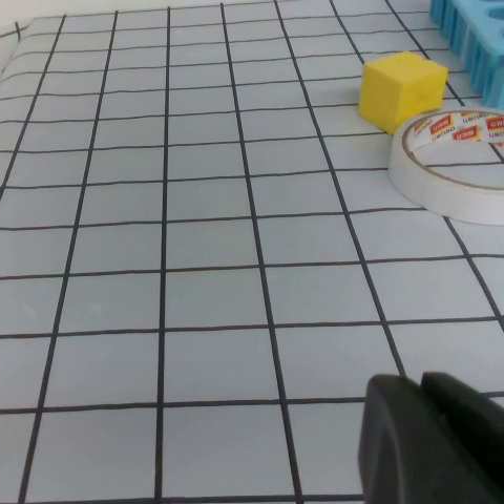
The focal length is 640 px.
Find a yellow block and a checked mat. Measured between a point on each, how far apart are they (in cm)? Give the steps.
Yellow block: at (401, 90), depth: about 38.6 cm
Checked mat: at (146, 294), depth: about 31.0 cm
Gap in the image plane: about 19.1 cm
Depth gap = 38.6 - 31.0 = 7.6 cm
Total distance = sqrt(gap in the image plane^2 + depth gap^2) = sqrt(19.1^2 + 7.6^2) = 20.6 cm
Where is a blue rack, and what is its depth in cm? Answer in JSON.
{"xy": [476, 37], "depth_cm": 43.4}
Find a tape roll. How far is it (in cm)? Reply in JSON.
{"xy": [435, 185], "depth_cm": 33.8}
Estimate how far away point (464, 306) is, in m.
0.290
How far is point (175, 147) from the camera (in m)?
0.418
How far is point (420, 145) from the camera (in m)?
0.395
